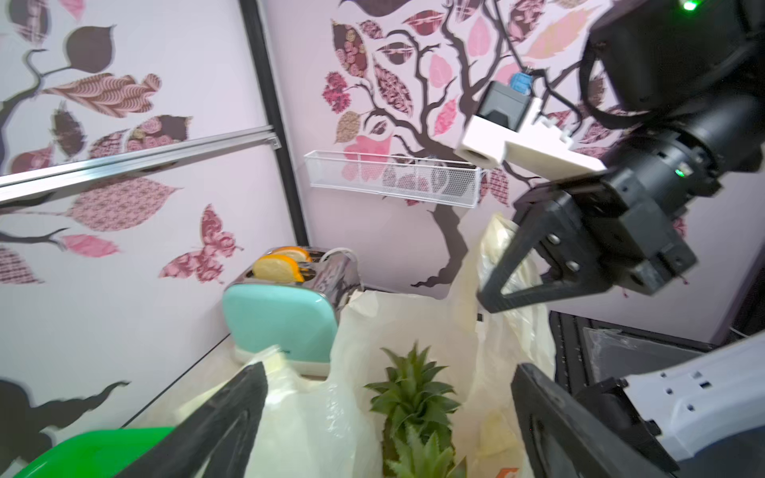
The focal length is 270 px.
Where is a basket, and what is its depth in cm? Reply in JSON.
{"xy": [428, 180], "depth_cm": 62.8}
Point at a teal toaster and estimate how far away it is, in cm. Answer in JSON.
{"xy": [288, 316], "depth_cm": 49.7}
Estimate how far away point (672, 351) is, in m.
0.526
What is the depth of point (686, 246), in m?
0.141
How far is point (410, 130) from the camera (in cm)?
60.6
